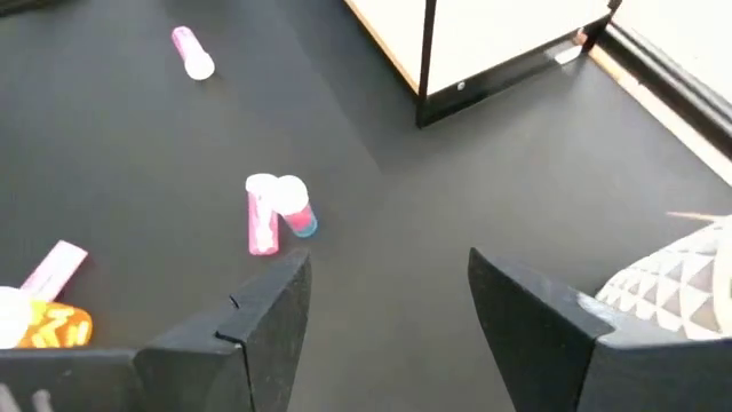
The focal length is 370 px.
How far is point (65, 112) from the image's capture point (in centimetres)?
38.7

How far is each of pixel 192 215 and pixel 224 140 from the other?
0.080 meters

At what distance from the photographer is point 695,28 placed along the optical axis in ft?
1.183

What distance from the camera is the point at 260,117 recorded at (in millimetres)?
367

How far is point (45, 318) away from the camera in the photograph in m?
0.266

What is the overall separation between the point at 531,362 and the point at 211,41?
1.490 feet

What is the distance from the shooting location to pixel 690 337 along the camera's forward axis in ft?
0.540

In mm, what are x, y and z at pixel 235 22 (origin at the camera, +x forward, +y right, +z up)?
(429, -149, 211)

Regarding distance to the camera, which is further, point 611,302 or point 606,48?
point 606,48

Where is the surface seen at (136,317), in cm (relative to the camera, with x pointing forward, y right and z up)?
(29.0, -17.8, -8.8)

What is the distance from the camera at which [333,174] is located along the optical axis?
332 millimetres

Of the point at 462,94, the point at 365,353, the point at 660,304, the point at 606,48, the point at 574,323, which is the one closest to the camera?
the point at 574,323

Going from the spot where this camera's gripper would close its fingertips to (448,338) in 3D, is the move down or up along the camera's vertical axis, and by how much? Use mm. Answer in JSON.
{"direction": "down", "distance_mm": 77}

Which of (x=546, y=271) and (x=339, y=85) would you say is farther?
(x=339, y=85)

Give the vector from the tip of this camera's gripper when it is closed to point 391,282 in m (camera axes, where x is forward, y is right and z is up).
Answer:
(0.179, 0.011, -0.041)

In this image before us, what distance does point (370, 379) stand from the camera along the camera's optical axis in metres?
0.260

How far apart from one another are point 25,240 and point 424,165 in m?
0.358

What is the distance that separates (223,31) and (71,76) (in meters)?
0.174

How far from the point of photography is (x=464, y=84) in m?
0.319

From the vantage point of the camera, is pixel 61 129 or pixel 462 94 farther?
pixel 61 129

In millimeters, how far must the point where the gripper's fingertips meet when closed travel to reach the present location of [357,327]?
182

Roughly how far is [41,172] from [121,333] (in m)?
0.193

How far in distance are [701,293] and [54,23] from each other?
654mm

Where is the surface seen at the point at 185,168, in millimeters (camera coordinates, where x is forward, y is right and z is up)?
(346, -166, 34)

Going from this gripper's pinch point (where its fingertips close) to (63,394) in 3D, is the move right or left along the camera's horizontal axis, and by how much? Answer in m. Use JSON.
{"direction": "left", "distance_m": 0.039}

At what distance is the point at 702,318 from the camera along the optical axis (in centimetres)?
15.7

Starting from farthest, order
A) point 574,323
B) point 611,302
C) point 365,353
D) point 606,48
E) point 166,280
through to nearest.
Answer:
1. point 606,48
2. point 166,280
3. point 365,353
4. point 611,302
5. point 574,323
